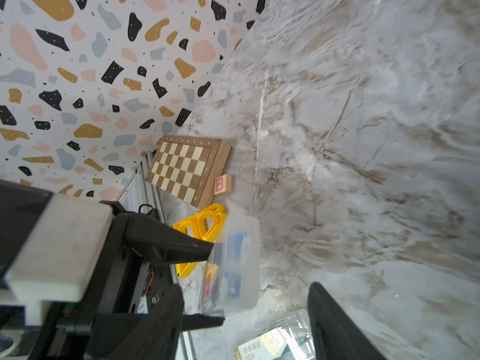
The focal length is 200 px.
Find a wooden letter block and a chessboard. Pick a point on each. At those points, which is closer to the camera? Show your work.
Wooden letter block: at (223, 184), depth: about 34.6 cm
Chessboard: at (190, 159), depth: about 40.3 cm
Depths: 34.6 < 40.3
Answer: wooden letter block
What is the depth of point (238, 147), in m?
0.373
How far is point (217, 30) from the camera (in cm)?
51.3
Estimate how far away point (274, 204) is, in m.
0.287
